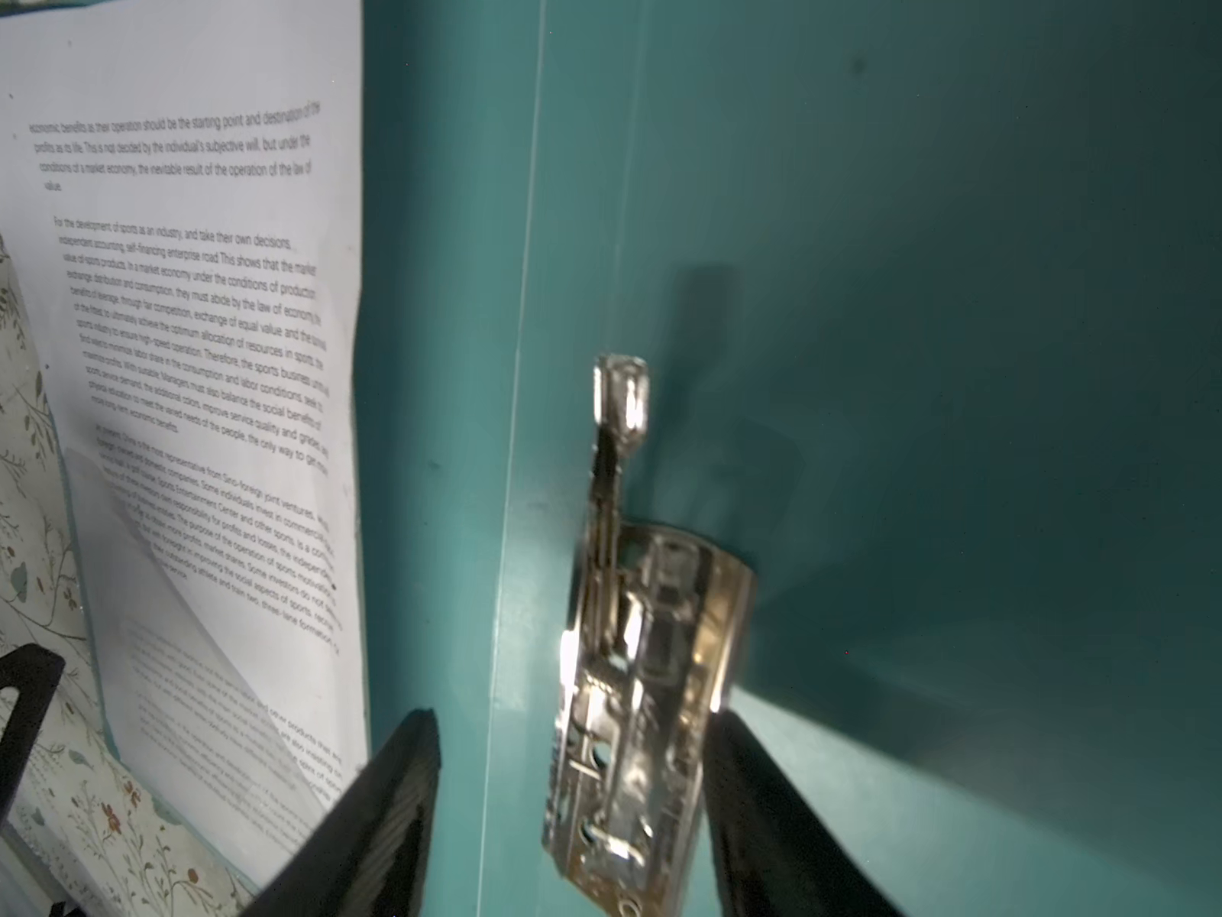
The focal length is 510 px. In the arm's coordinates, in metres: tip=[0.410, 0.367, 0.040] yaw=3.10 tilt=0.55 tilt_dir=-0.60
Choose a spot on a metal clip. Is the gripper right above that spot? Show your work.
Metal clip: pixel (662, 590)
Where the gripper would land: (605, 684)
Offset right in the image ≈ 0.011 m
Offset up in the image ≈ 0.021 m
Image right, in the arm's axes = (cos(yaw), sin(yaw)) = (cos(3.10), sin(3.10)) = (-0.999, 0.042)
Image up, in the arm's axes = (-sin(yaw), cos(yaw)) = (-0.042, -0.999)
Move = offset right * image right + offset up * image up = 0.011 * (-0.999, 0.042) + 0.021 * (-0.042, -0.999) = (-0.012, -0.021) m
Target = tip + move = (0.410, 0.367) + (-0.012, -0.021) = (0.398, 0.346) m
Length of the move = sqrt((-0.012)^2 + (-0.021)^2) = 0.024 m
Lined up (within 0.02 m)? 0.024 >= 0.02, so no
